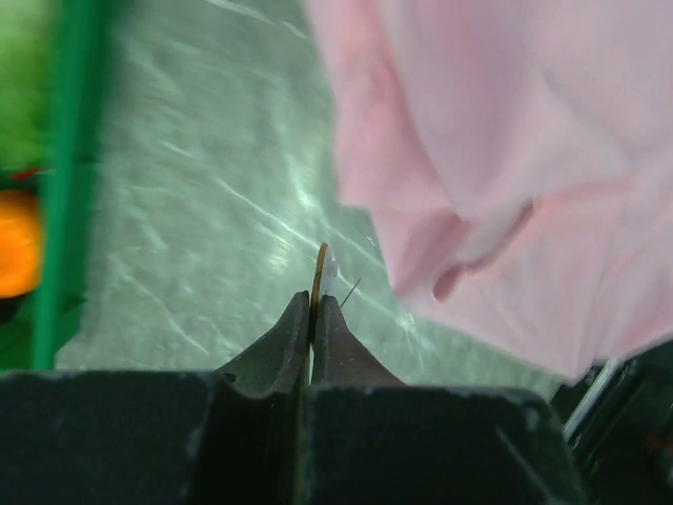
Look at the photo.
Along the viewing direction, how far away is the spot at (x=286, y=247)? In cm, please.
Answer: 33.7
Would the spot at (x=35, y=270) be more than 20cm from the camera in this shot? (Y/N)
Answer: Y
Guess how far the spot at (x=204, y=208) is from the lens. In cm, please.
Answer: 33.2
Say which is more distant from the camera: the spot at (x=529, y=420) or the spot at (x=660, y=239).
Answer: spot at (x=660, y=239)
Distance, the spot at (x=35, y=270) to the spot at (x=660, y=239)? In cm, please.
Answer: 46.6
At what distance from the camera does the spot at (x=547, y=341) appear? In cm, please.
Answer: 33.6
